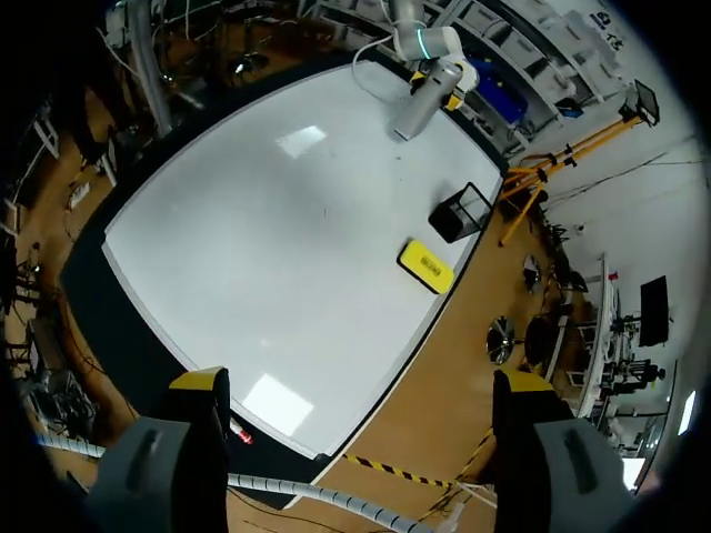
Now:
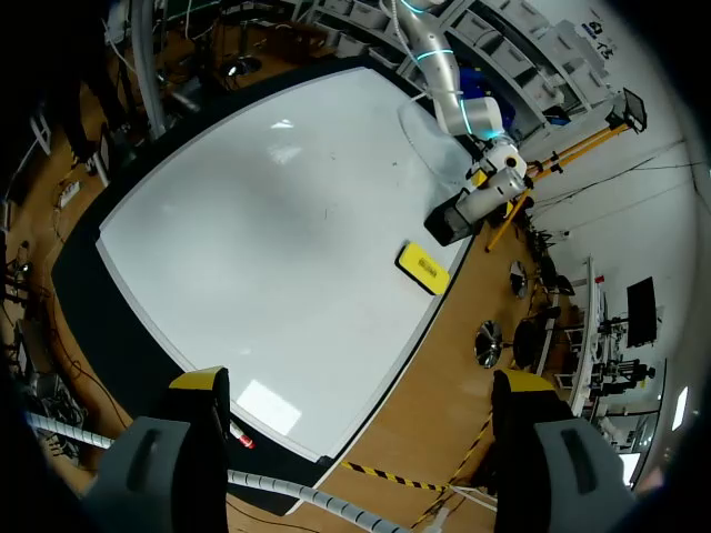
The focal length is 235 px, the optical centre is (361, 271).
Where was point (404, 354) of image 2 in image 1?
[407, 352]
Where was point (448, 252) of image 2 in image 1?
[453, 249]
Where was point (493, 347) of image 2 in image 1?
[505, 343]
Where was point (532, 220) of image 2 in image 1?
[547, 214]
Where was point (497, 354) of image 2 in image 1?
[508, 351]
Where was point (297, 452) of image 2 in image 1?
[294, 449]
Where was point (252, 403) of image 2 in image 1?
[252, 399]
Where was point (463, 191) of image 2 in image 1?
[469, 186]
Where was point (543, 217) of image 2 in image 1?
[557, 211]
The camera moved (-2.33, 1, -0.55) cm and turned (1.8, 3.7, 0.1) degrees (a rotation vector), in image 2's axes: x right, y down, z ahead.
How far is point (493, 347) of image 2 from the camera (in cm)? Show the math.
Same point in image 1: (505, 343)
Lens distortion: too large to triangulate
Depth ≈ 150.8 cm
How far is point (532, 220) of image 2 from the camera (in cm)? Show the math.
Same point in image 1: (547, 214)
Lens distortion: too large to triangulate
Depth ≈ 218.7 cm
